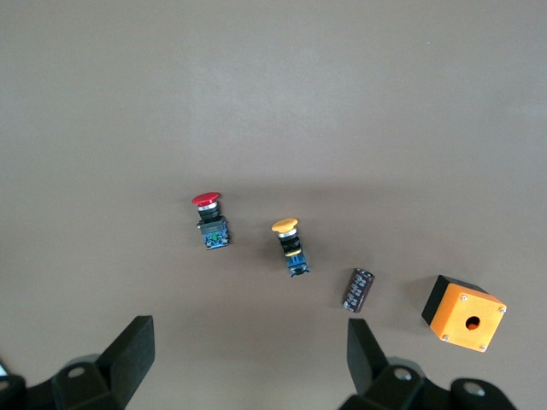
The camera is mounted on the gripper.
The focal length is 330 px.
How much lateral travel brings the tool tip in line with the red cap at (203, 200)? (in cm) left: 8.7 centimeters
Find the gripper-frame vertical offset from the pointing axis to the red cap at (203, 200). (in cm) up: 3.3 centimeters
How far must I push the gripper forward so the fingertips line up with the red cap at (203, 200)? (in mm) 309 millimeters
